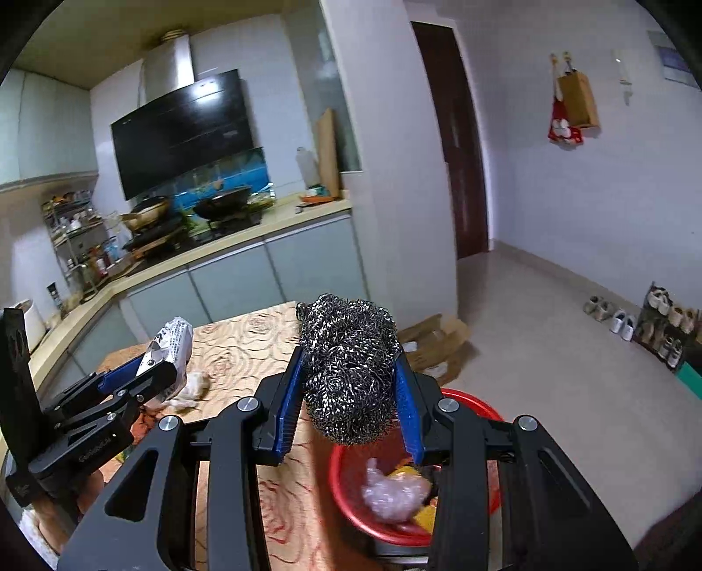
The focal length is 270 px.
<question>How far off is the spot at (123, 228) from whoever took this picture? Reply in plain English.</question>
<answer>It's about 1.22 m away.</answer>
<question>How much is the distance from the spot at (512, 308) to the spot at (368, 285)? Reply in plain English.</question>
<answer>Roughly 0.91 m.</answer>
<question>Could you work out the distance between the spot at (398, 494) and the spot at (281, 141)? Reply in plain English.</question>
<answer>The distance is about 1.66 m.</answer>
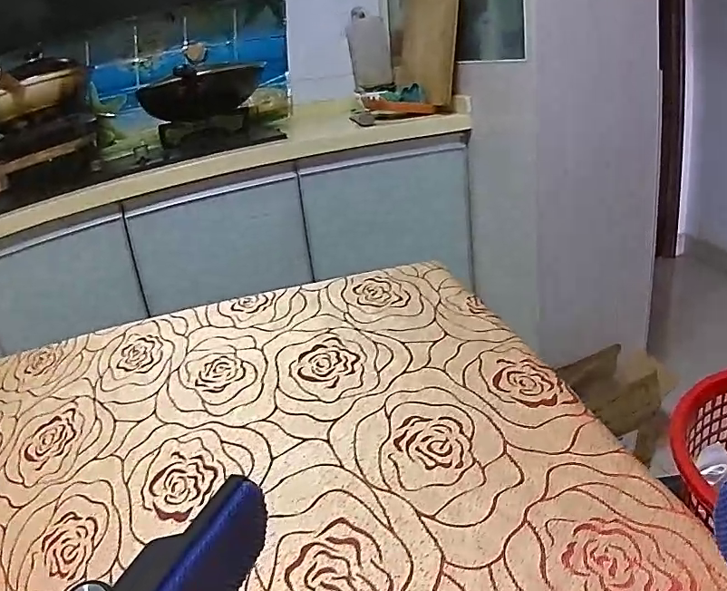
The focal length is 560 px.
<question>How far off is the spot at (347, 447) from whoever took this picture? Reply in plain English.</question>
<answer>It's about 0.37 m away.</answer>
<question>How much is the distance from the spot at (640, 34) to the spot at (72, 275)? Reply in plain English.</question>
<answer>Roughly 1.22 m.</answer>
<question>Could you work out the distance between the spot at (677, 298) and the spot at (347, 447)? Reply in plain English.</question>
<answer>The distance is about 1.94 m.</answer>
